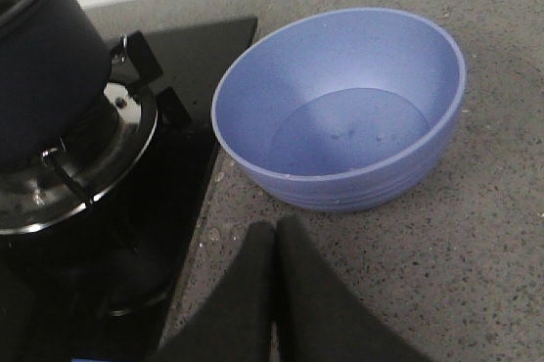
Question: what depth is the pot at [35, 59] at
Answer in cm. Format: JSON
Answer: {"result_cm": 29.9}

Question: Could you work out how far sideways the hand needs to shift to line up with the pot at [35, 59] in cm? Format: JSON Positive means left.
Answer: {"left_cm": 14.7}

Question: Measure how far the lighter blue bowl at [336, 111] is from the gripper's fingertips. Answer in cm. Format: JSON
Answer: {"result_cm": 23.5}

Question: How far vertically does the pot at [35, 59] sit from the gripper's forward line, in the gripper's own frame in cm? Format: JSON Positive means down.
Answer: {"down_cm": -0.4}

